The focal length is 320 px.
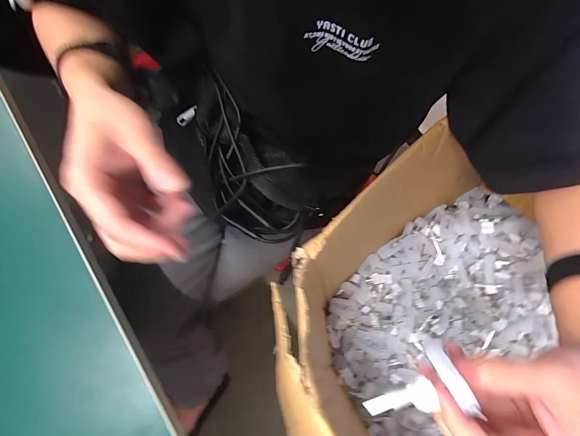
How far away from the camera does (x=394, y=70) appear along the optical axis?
0.373 m

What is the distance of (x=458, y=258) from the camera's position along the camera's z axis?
19.13 inches

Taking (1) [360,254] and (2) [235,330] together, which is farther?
(2) [235,330]

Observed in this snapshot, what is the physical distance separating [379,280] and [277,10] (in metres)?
0.392

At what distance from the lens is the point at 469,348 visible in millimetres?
513

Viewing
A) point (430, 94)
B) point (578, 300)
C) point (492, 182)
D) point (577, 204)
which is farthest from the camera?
point (430, 94)

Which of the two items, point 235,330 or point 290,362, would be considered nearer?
point 290,362

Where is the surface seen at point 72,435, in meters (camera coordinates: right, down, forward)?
(-0.365, 0.365, 0.535)

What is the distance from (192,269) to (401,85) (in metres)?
0.361

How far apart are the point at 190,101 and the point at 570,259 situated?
1.381ft

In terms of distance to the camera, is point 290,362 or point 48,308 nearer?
point 290,362

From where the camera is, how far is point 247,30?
0.382 m

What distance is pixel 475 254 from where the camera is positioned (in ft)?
1.553

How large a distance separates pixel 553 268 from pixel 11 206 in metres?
0.824

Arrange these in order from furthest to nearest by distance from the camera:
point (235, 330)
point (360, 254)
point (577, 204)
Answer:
point (235, 330), point (360, 254), point (577, 204)

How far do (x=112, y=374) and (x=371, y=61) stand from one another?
28.46 inches

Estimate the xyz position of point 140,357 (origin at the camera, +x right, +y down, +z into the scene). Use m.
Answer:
(-0.136, 0.127, 0.290)

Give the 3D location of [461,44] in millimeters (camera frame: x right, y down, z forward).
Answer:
(164, -166, 305)

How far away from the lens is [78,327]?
62.9cm

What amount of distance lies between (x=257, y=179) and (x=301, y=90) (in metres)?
0.131

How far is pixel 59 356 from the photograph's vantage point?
56.7cm

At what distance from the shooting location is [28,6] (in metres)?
0.327

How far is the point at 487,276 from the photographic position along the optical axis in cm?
46.5
